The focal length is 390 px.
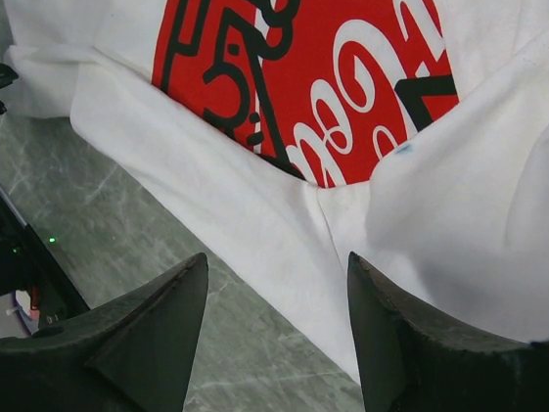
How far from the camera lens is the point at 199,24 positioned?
239 millimetres

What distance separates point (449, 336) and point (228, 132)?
0.650ft

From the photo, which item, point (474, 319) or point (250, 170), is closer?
point (474, 319)

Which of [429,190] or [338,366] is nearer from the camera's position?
[429,190]

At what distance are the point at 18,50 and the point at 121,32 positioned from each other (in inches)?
5.58

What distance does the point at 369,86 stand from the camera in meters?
0.185

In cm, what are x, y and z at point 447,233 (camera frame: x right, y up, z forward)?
(8.1, -1.3, 17.6)

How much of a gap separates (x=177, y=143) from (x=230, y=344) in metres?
0.158

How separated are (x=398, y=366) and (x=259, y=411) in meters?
0.261

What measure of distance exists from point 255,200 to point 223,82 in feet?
0.244

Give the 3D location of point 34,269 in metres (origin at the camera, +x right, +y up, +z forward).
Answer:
(-0.282, -0.075, 0.459)

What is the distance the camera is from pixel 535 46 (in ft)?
0.472

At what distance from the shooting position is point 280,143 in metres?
0.223

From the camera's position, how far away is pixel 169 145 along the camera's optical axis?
0.275m

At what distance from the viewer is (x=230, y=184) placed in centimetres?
25.2

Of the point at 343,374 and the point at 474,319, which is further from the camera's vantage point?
the point at 343,374

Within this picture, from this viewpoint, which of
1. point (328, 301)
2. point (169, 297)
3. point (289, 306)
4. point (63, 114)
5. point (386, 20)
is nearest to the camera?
point (169, 297)

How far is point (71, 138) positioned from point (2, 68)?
7.4cm

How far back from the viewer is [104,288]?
396mm

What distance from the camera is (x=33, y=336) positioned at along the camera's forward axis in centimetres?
7.3

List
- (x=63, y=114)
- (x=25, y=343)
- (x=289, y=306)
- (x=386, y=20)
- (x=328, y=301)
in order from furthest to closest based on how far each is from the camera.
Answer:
1. (x=63, y=114)
2. (x=289, y=306)
3. (x=328, y=301)
4. (x=386, y=20)
5. (x=25, y=343)

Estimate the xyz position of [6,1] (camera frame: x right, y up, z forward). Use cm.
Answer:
(-24.1, 18.4, 35.7)

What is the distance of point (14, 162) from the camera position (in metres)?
0.450
